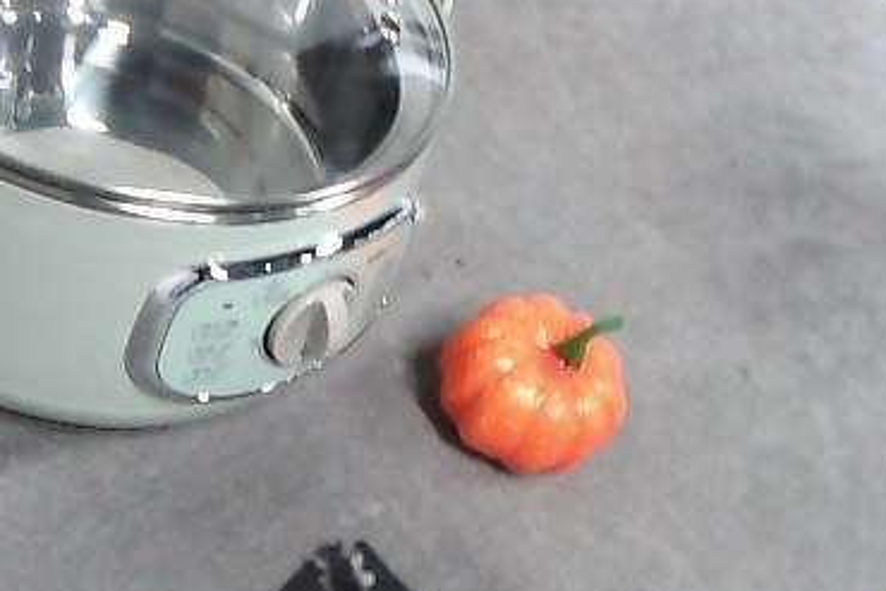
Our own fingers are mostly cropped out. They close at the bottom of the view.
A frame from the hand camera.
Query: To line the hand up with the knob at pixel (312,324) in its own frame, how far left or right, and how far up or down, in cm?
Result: left by 1.2cm / down by 5.9cm
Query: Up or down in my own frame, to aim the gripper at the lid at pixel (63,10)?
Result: up
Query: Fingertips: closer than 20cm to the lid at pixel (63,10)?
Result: no
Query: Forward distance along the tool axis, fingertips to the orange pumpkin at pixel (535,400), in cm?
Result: 31.3cm
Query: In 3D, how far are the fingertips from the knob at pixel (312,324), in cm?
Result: 28.0cm
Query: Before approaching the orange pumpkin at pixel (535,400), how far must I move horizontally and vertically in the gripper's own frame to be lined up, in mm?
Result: right by 82mm / down by 106mm
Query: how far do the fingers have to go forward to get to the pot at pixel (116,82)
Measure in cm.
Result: 39.8cm
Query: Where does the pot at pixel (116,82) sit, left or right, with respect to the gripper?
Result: left
